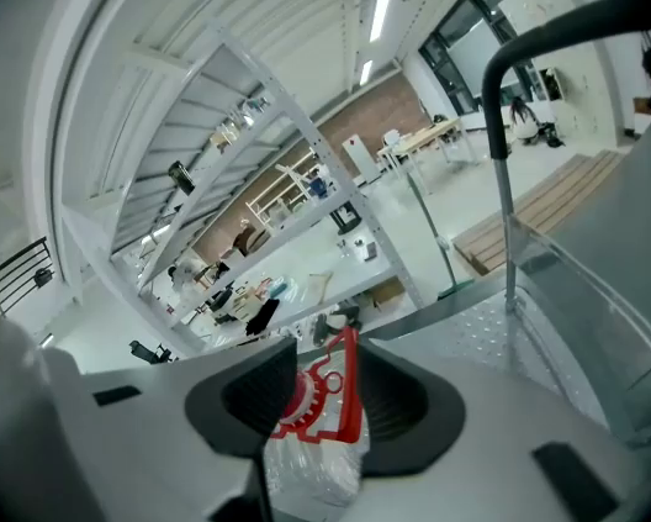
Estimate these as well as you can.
Input: Please report the distance between the lens and pixel column 340, row 131. (in m) A rough figure will do. Just the number.
Output: 4.8
Input: Which lies at the greater depth: pixel column 453, row 163 or pixel column 266, row 152?
Output: pixel column 453, row 163
Input: Compare pixel column 453, row 253 with pixel column 252, row 157: which one is closer to the camera?
Output: pixel column 252, row 157
Input: How far back from the lens is pixel column 200, row 346, in m? A rough figure will do. Just the number.
Output: 1.6
Input: Give me the range from the camera to pixel column 211, row 246. (in m) A rough figure will do. Just the number.
Output: 6.4
